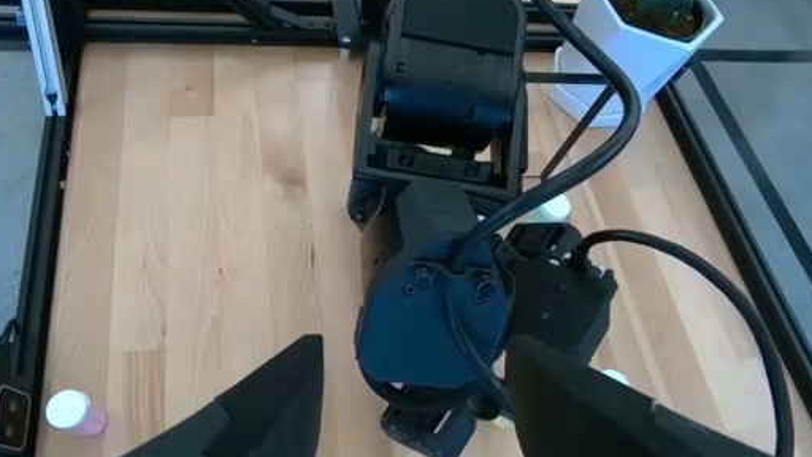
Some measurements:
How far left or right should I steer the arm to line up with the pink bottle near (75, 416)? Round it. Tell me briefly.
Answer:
Maybe 0.21 m to the left.
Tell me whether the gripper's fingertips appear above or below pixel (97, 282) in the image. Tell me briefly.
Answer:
The gripper's fingertips appear below pixel (97, 282) in the image.
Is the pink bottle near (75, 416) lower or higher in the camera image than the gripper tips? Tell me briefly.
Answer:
The pink bottle near (75, 416) is lower in the camera image.
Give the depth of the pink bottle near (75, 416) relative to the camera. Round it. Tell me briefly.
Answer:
Approximately 0.36 m.
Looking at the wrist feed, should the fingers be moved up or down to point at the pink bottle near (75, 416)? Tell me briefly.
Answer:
Nudge it down.
